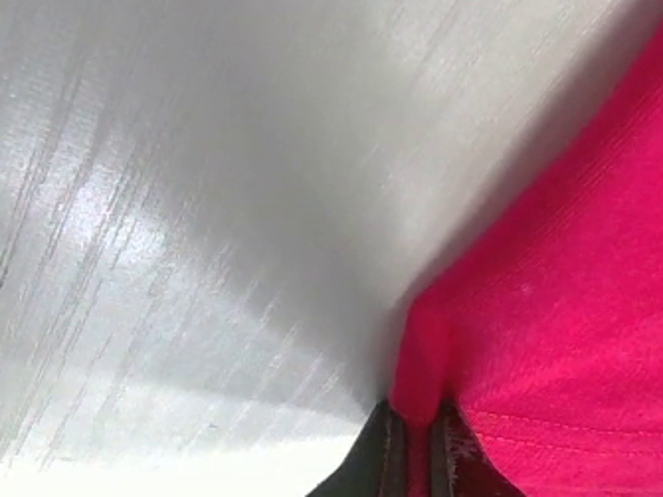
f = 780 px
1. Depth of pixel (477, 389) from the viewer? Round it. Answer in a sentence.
Pixel (477, 389) has a depth from the camera of 5 inches.
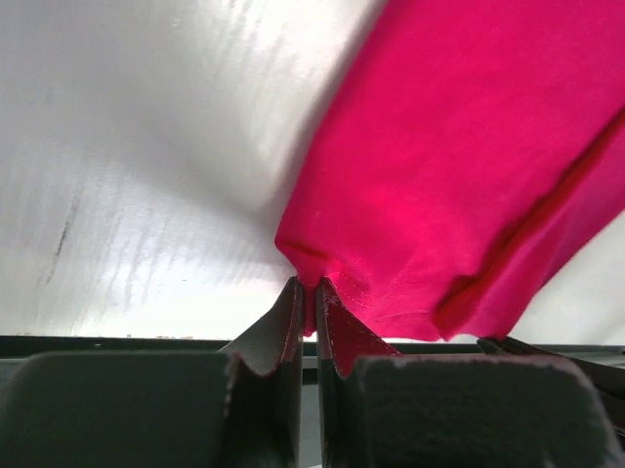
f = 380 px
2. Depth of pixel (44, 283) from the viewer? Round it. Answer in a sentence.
Pixel (44, 283) has a depth from the camera of 5 inches.
